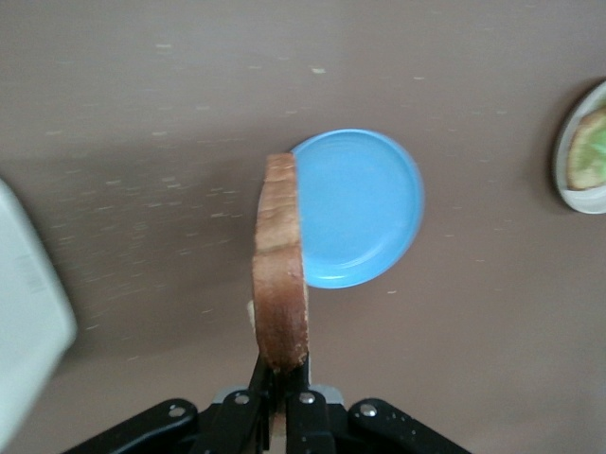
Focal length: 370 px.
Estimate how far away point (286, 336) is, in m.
0.132
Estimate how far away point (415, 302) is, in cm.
54.3
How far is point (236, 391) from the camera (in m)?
0.121
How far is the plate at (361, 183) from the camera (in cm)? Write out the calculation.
Physical size ≈ 19.2 cm
Edges: (354, 129), (368, 280)
Size in the image = √((368 − 354)² + (280 − 129)²) = 152 px
Depth = focal length × physical size ÷ size in the image = 370 × 19.2 ÷ 152 = 46.7 cm
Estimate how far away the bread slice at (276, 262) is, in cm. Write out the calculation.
Physical size ≈ 1.8 cm
Edges: (253, 263), (301, 262)
Size in the image = √((301 − 253)² + (263 − 262)²) = 48 px
Depth = focal length × physical size ÷ size in the image = 370 × 1.8 ÷ 48 = 13.9 cm
